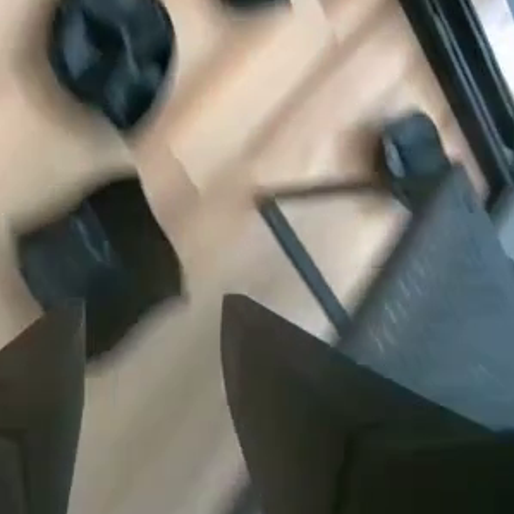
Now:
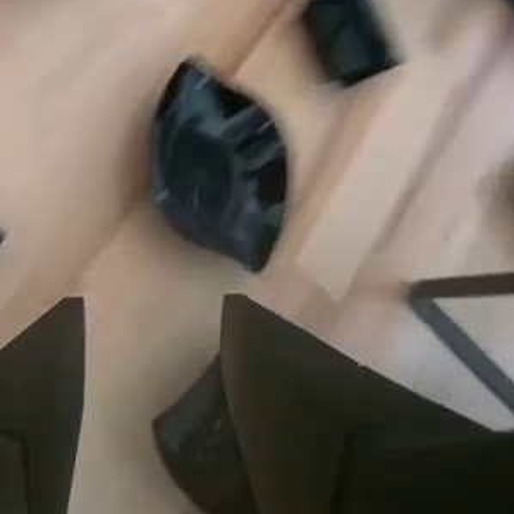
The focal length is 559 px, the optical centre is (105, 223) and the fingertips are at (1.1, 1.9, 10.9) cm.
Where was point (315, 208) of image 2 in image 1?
[195, 109]
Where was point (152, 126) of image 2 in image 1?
out of view
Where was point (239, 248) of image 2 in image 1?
[117, 113]
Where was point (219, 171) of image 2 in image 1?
[110, 45]
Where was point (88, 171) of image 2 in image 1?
out of view
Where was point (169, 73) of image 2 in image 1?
out of view
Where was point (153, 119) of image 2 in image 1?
out of view
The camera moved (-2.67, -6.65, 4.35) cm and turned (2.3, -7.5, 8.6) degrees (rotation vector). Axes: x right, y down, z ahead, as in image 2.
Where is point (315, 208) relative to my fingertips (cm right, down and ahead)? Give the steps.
In image 1: (195, 109)
Lens distortion: small
With the camera's turn undone = (195, 109) rotated by (-2.3, 7.5, -8.6) degrees = (254, 111)
Shift in y = 111 - 208 = -97 px
Pixels from centre = 111 - 223 = -112 px
Depth = (focal length * move down - pixels from centre * move ahead) / shift = (559 * (-6.65) - (-112) * 4.35) / (-97) = (-3717.35 - (-487.2)) / (-97) = -3230.15 / (-97) = 33.3 cm
Right of the camera = (x - centre x) * depth / focal length = (315 - 105) * 33.3 / 559 = 12.5 cm
Down from the camera = (y - centre y) * depth / focal length = (208 - 223) * 33.3 / 559 = -0.9 cm
From the fingertips = (right, down, depth) - fingertips = (12.5, -0.9, 33.3) - (1.1, 1.9, 10.9) = (11.4, -2.8, 22.4) cm
Is that point where the fingertips would close? no
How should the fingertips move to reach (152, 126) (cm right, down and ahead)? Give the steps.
In image 1: out of view, so can't triangulate
Estimated depth ~ 28.0 cm
Right of the camera = (x - centre x) * depth / focal length = (152 - 105) * 28.0 / 559 = 2.4 cm
Down from the camera = (y - centre y) * depth / focal length = (126 - 223) * 28.0 / 559 = -4.9 cm
From the fingertips = (right, down, depth) - fingertips = (2.4, -4.9, 28.0) - (1.1, 1.9, 10.9) = (1.3, -6.8, 17.1) cm
Is that point where the fingertips would close? no
